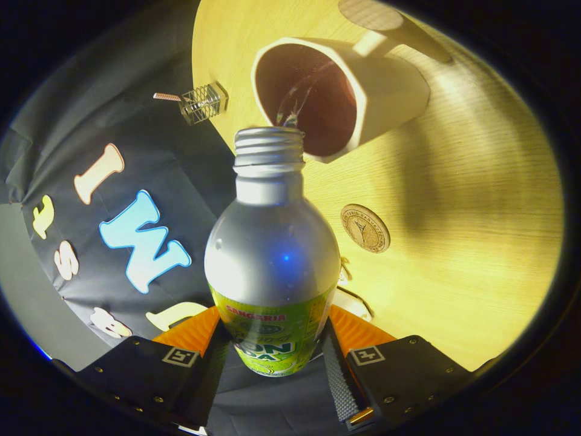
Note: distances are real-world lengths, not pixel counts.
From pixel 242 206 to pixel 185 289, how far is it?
716mm

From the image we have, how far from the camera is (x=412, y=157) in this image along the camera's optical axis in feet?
0.603

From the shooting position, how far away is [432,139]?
5.86 inches

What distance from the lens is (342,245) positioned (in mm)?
442

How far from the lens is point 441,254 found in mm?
222

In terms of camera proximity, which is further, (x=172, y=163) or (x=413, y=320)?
(x=172, y=163)

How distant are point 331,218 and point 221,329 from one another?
13.21 inches

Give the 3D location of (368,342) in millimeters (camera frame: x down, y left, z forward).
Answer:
(77, -45, 82)

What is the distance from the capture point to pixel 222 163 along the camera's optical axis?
0.646 meters

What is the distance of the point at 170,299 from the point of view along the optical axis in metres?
0.599

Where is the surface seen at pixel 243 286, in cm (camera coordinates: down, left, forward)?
(3.1, 1.8, 7.2)

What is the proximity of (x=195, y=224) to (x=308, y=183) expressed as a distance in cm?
44.9

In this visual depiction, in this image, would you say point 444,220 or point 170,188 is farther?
point 170,188

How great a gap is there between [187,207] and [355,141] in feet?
2.118

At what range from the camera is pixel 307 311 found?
0.265 ft

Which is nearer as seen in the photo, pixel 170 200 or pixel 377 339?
pixel 377 339

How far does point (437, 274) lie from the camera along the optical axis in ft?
0.800

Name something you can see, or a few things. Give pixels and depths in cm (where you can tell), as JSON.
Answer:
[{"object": "small round coaster", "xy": [365, 227], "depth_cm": 33.1}, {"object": "black booth cloth", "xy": [82, 121]}, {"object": "white mug", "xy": [385, 91]}, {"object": "wooden table", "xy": [475, 242]}, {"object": "silver aluminium bottle", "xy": [273, 242], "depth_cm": 7.4}]
